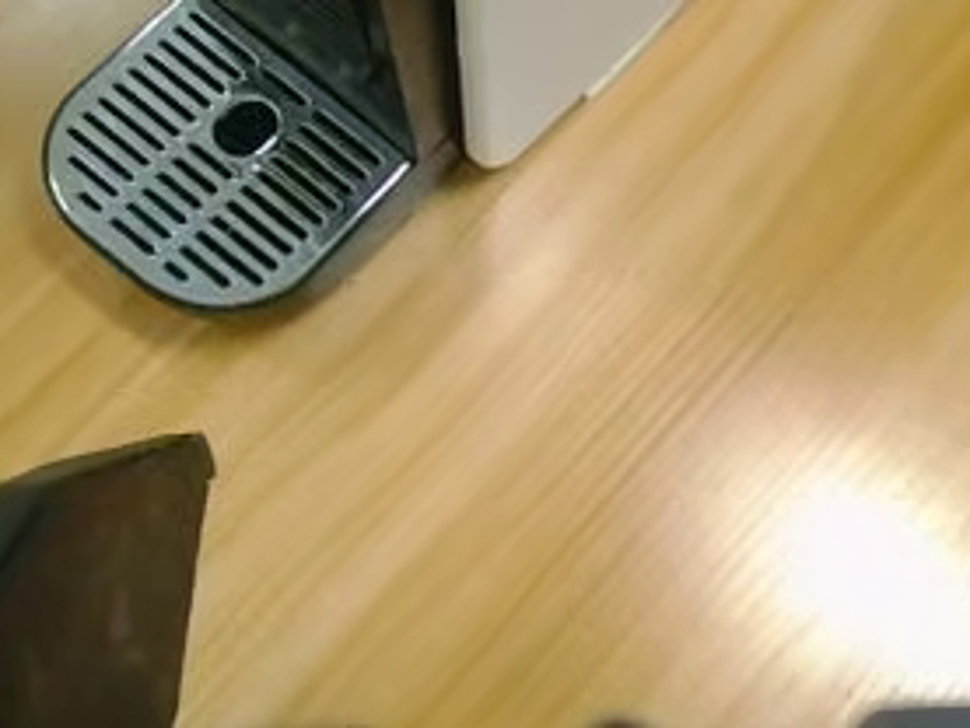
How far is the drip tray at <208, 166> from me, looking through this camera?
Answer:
28.8 centimeters.
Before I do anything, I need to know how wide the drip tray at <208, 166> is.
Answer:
8.4 centimeters.
